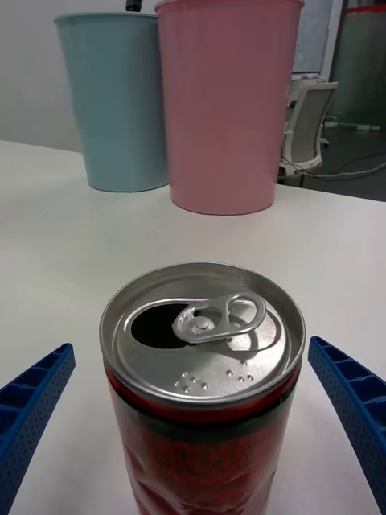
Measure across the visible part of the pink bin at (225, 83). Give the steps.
True span ≈ 13.9 cm
Opposite edges: (165, 107), (285, 107)
Apparent span = 285 − 165 = 120 px
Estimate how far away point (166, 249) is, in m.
0.33
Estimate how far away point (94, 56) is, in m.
0.39
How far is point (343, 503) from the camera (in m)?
0.13
